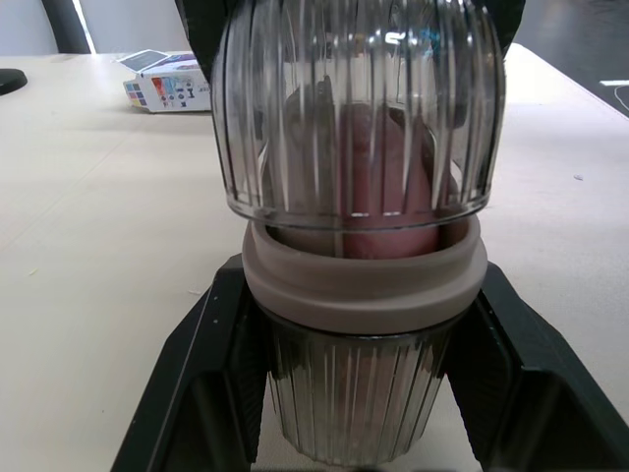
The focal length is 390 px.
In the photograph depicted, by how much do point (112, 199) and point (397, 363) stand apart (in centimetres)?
22.5

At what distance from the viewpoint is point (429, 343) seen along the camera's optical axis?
2.55 inches

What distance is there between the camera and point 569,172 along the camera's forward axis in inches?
9.27

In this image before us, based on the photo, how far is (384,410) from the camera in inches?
3.02

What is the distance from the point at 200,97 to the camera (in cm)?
33.2

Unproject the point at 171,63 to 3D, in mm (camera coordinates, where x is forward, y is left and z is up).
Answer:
(347, 131, 158)

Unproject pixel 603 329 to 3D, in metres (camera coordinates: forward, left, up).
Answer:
(0.145, -0.112, -0.036)

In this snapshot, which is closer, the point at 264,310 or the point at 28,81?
the point at 264,310

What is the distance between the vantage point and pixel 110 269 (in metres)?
0.185

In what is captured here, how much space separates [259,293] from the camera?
6.4 cm

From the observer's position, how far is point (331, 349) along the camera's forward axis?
0.064m

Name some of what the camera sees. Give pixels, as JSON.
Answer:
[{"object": "pink soap", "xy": [366, 167]}]

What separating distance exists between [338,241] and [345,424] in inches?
1.77

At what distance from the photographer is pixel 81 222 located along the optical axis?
0.713ft

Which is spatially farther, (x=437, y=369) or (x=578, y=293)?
(x=578, y=293)

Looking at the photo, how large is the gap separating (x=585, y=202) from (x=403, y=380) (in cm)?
20.0

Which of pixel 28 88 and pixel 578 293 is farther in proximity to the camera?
pixel 28 88

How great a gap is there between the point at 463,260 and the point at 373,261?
1.6 cm
